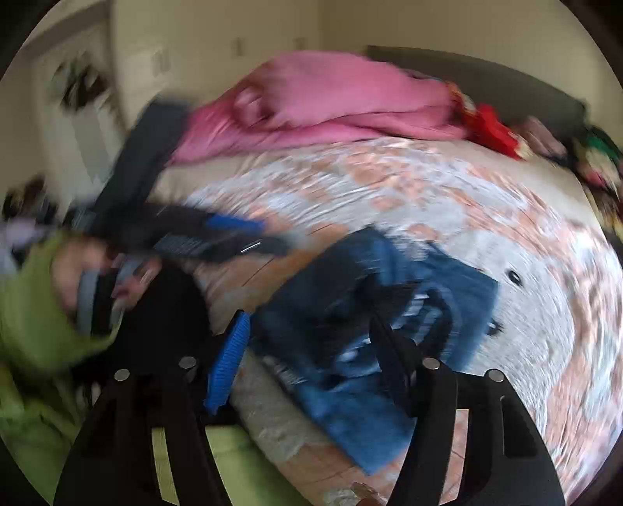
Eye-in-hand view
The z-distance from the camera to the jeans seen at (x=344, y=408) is sixteen centimetres.
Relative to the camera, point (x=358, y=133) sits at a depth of seventy centimetres.
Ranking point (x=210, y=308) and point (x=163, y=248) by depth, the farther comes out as point (x=210, y=308).
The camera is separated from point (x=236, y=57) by one hundred sixty-four centimetres.
